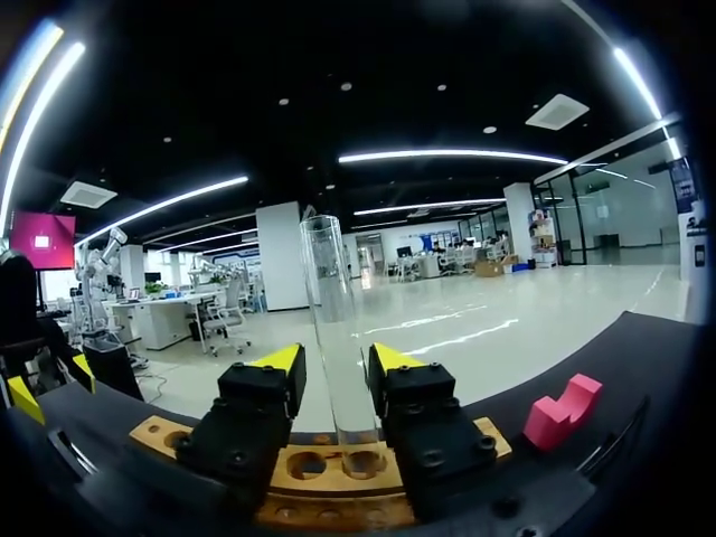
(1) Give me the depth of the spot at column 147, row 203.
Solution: Looks like 325.5 centimeters.
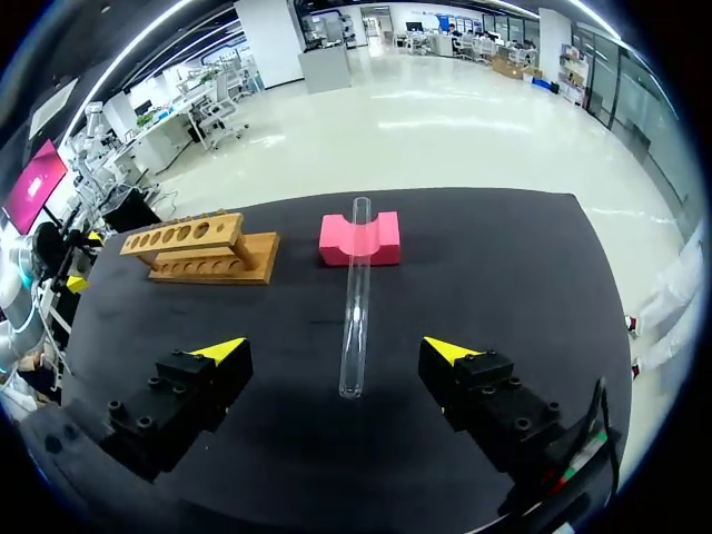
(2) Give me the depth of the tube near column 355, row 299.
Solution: Looks like 22.7 centimeters.
